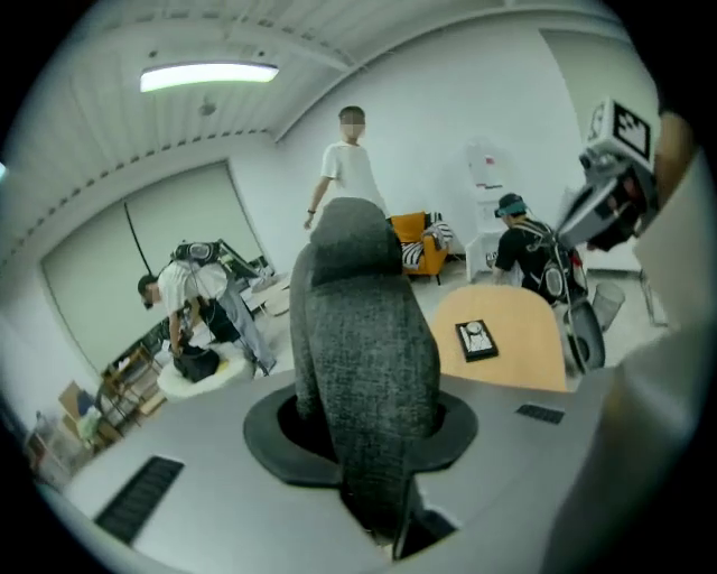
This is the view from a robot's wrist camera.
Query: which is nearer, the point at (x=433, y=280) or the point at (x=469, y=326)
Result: point at (x=469, y=326)
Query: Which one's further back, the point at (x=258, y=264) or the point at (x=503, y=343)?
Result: point at (x=258, y=264)
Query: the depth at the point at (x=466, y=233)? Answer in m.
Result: 1.65
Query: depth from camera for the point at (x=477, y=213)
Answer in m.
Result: 1.31
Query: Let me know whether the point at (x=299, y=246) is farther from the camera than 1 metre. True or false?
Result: true
